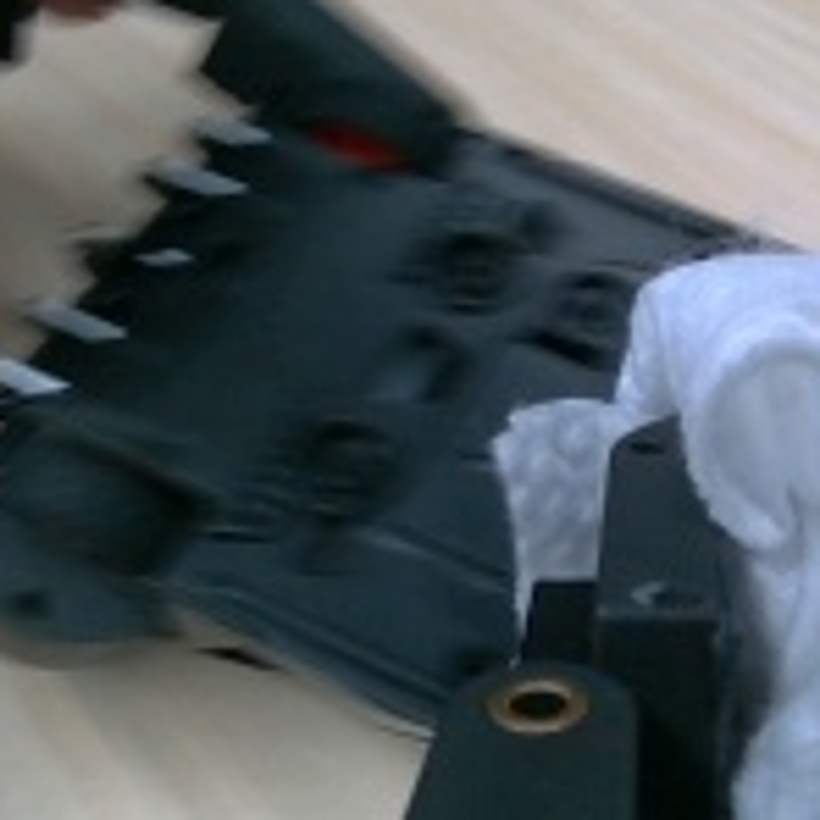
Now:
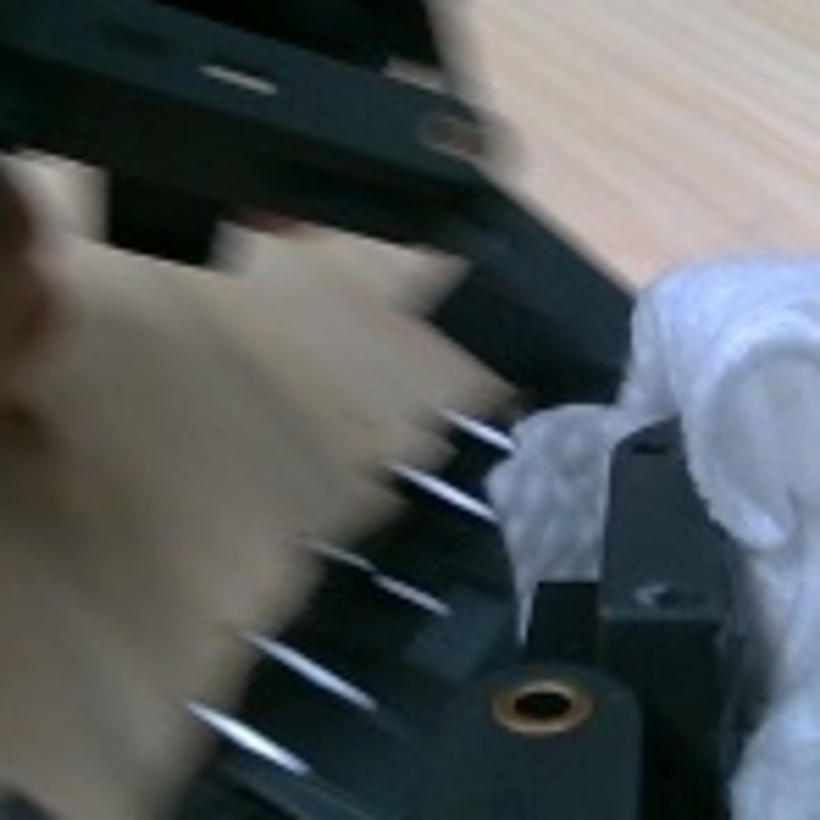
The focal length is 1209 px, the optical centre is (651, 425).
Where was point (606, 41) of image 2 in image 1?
out of view
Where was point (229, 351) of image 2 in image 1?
[38, 195]
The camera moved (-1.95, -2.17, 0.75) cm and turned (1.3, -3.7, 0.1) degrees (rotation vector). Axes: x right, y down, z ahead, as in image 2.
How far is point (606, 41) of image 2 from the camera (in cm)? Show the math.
In image 1: out of view, so can't triangulate
Estimated depth: about 25.1 cm
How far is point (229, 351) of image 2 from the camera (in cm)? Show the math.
In image 1: (38, 195)
Lens distortion: small
Without the rotation = (38, 195) rotated by (-1.3, 3.7, -0.1) degrees = (135, 231)
Disparity in y = 231 - 351 = -120 px
Pixels from centre = 231 - 425 = -194 px
Depth = (focal length * move down - pixels from centre * move ahead) / disparity = (1209 * (-2.17) - (-194) * 0.75) / (-120) = (-2623.53 - (-145.5)) / (-120) = -2478.03 / (-120) = 20.7 cm
